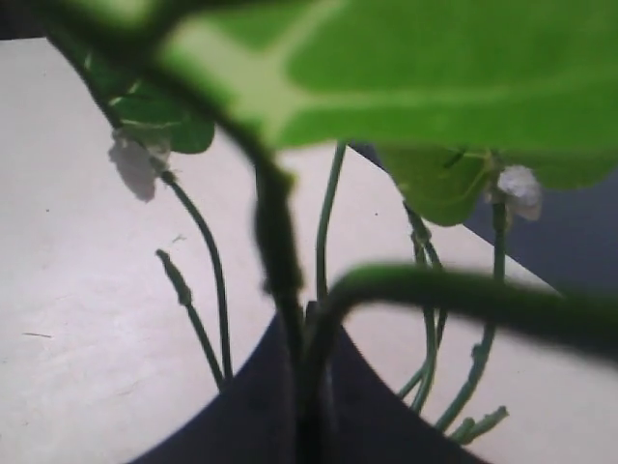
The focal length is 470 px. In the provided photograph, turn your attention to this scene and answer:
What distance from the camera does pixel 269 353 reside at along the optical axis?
0.091 m

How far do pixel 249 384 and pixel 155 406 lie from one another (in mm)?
229

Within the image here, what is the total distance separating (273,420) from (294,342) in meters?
0.026

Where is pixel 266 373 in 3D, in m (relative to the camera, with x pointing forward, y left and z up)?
(0.083, 0.007, -0.028)

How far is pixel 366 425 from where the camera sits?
68 mm

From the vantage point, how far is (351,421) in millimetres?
69

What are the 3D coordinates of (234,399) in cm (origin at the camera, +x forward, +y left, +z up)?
(7.5, 1.2, -2.9)

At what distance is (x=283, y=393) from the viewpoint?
0.077 meters

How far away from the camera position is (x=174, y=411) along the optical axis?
27.7 centimetres

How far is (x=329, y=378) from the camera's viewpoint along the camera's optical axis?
82 millimetres

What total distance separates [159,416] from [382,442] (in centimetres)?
24.7

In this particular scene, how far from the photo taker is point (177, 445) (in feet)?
0.204

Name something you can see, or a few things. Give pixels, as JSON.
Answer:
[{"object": "thin stems", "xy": [324, 221]}]

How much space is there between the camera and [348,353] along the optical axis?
0.300 ft
